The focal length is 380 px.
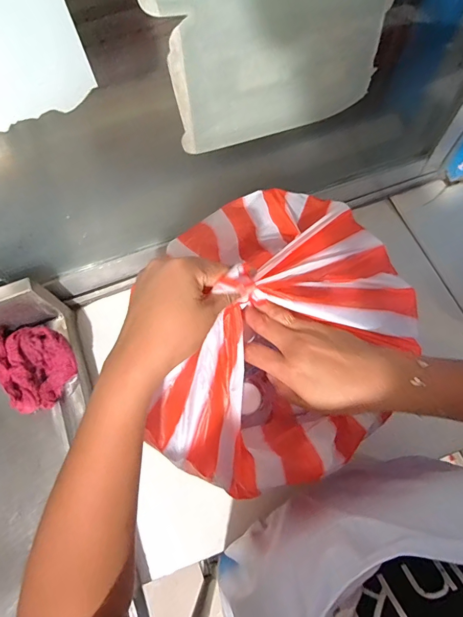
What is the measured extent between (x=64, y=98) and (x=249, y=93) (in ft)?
0.612

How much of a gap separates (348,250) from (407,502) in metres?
0.244

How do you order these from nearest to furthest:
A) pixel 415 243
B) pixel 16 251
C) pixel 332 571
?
pixel 332 571, pixel 16 251, pixel 415 243

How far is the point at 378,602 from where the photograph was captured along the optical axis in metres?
0.225

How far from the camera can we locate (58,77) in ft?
1.078

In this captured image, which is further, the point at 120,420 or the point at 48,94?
the point at 48,94

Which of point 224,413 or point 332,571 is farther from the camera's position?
point 224,413

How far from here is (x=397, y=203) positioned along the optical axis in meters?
0.677

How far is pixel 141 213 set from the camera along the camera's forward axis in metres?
0.571

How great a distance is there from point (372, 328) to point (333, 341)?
0.053m

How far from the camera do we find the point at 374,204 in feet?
2.220

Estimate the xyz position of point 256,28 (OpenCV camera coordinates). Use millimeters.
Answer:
(23, -258, 349)

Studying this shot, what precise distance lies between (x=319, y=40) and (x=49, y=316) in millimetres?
501

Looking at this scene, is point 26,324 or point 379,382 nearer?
point 379,382

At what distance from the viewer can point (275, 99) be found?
42.7 centimetres

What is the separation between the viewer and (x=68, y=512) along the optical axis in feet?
0.864

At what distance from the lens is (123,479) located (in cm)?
27.2

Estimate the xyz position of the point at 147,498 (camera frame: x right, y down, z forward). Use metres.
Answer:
(-0.119, 0.270, 0.540)

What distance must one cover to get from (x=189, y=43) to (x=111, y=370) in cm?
29.6

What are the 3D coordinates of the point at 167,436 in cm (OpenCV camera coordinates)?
(-6.2, 12.5, 36.9)

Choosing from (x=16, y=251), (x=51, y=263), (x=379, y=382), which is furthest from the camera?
(x=51, y=263)

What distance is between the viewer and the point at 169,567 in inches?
19.72

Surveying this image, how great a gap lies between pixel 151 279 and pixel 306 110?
0.314 meters
